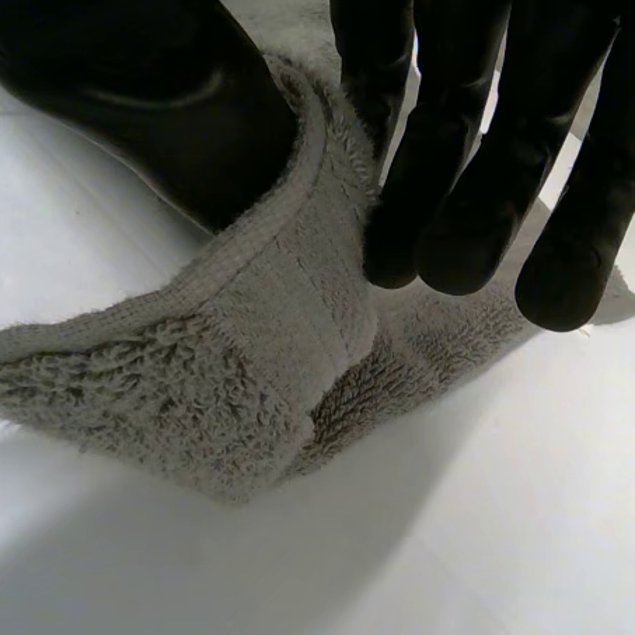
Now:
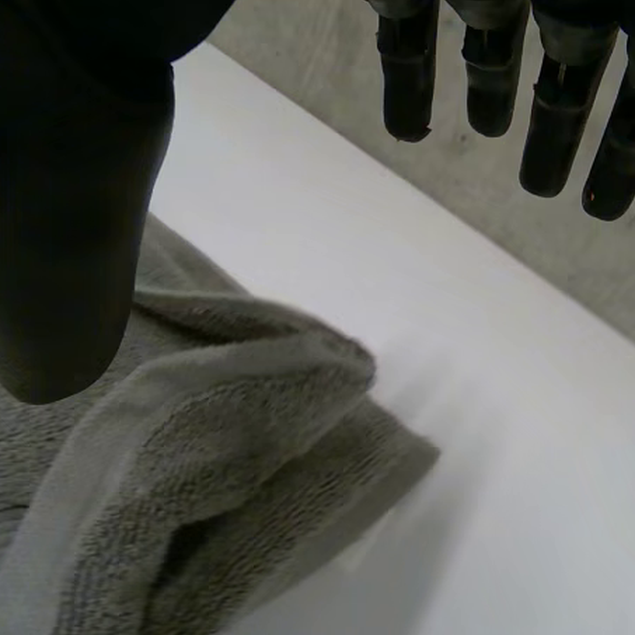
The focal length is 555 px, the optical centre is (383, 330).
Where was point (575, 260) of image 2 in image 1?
out of view
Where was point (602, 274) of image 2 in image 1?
out of view
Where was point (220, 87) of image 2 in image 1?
out of view
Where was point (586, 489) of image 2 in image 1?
out of view
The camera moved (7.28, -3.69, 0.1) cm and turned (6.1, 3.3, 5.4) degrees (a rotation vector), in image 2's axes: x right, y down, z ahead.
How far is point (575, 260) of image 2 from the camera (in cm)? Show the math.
In image 1: out of view, so can't triangulate
Estimated depth ≈ 60.6 cm
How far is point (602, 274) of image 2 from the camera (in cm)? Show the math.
In image 1: out of view, so can't triangulate
Estimated depth ≈ 59.8 cm
